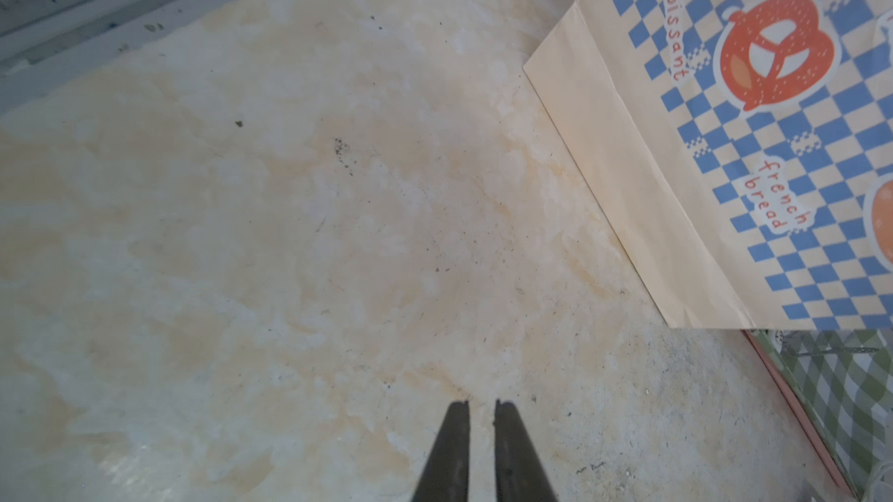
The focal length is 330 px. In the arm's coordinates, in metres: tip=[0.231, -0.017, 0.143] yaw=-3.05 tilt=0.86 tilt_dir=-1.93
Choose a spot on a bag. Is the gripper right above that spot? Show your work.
Bag: pixel (735, 72)
Spot straight below the gripper: (378, 366)
Gap right in the image ~ 0.153 m
Gap up in the image ~ 0.148 m
Image right, in the arm's axes = (cos(yaw), sin(yaw)) = (cos(-3.05), sin(-3.05)) = (-0.996, -0.091)
Image up, in the arm's axes = (-sin(yaw), cos(yaw)) = (0.091, -0.996)
Move = gap right * image right + gap up * image up = 0.153 * (-0.996, -0.091) + 0.148 * (0.091, -0.996) = (-0.139, -0.161) m
Target = tip + move = (0.231, -0.017) + (-0.139, -0.161) = (0.092, -0.178) m
Distance to move = sqrt((-0.139)**2 + (-0.161)**2) = 0.213 m
Lined up (within 0.02 m)? 0.213 >= 0.02, so no
